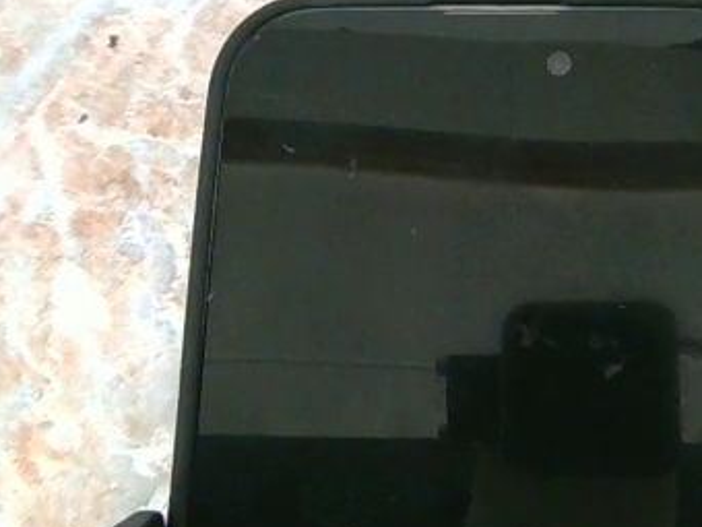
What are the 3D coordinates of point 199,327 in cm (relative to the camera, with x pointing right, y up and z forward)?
(-1.8, -0.8, 10.0)

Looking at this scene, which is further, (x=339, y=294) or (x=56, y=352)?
(x=56, y=352)

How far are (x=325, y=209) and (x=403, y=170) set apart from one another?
0.011 meters

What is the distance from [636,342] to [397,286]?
2.8 centimetres

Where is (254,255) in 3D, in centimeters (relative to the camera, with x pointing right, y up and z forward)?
(-1.1, 0.1, 10.0)

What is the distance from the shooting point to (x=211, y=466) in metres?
0.098

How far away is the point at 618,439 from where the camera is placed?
0.285ft

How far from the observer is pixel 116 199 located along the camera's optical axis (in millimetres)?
147

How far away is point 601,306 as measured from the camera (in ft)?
0.292

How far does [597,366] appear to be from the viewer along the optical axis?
0.290 feet

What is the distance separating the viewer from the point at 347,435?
9.4 centimetres

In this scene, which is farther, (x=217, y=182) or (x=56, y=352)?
(x=56, y=352)

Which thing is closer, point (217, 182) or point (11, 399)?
point (217, 182)

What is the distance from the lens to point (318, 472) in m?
0.095

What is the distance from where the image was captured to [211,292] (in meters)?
0.100

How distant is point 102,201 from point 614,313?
9.5cm

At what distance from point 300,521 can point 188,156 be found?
2.79 inches

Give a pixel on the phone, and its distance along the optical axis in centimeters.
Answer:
(492, 321), 9.2 centimeters
